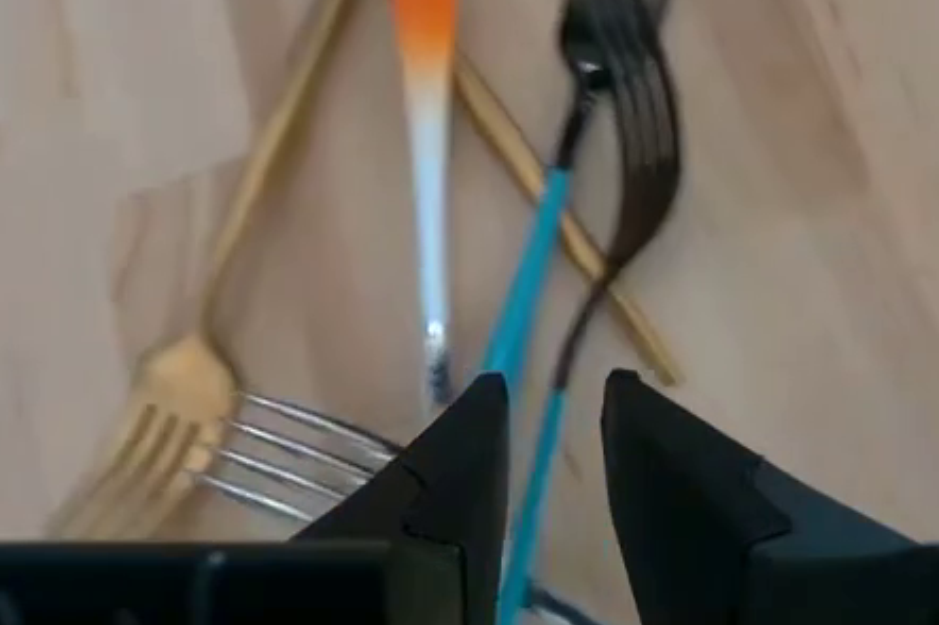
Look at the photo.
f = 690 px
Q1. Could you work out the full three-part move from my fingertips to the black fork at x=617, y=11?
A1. 0.020 meters right, 0.058 meters up, 0.092 meters forward

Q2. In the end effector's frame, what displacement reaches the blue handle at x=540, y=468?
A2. 0.000 meters left, 0.038 meters down, 0.034 meters forward

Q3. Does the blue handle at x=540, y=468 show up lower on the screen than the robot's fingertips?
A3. yes

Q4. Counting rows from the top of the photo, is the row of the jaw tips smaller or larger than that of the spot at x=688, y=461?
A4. smaller

